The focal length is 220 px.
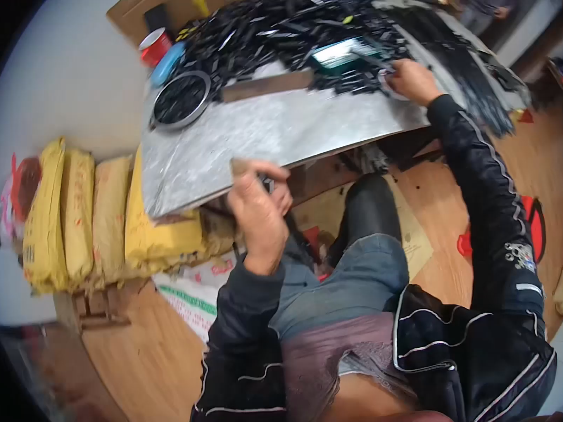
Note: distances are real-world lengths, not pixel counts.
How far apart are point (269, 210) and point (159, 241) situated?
30.65 inches

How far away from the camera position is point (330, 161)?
3.720 feet

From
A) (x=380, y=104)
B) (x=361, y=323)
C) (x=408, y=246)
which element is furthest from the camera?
(x=408, y=246)

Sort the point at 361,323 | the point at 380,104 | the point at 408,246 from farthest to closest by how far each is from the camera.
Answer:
1. the point at 408,246
2. the point at 380,104
3. the point at 361,323

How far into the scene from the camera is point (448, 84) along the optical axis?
34.5 centimetres

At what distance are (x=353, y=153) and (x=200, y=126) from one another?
977 mm

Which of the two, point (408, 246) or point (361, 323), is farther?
point (408, 246)

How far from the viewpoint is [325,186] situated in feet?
3.674

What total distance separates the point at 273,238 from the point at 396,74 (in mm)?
360

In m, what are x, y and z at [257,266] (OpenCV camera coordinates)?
(-0.029, 0.065, 0.250)

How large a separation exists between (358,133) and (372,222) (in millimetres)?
244

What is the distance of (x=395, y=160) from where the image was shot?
1017mm

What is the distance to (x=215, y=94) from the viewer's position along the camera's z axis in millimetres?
378

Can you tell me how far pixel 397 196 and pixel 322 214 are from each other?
0.448 m

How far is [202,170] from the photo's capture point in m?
0.365

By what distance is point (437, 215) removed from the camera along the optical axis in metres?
1.132

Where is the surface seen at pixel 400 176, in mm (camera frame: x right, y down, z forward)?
(668, -196, 1081)

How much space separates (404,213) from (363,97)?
3.061 ft

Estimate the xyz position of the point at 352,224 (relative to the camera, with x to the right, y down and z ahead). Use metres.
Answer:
(0.193, 0.036, 0.567)

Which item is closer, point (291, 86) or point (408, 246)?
point (291, 86)

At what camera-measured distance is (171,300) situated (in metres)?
1.151

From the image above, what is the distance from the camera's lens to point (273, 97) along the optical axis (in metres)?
0.374
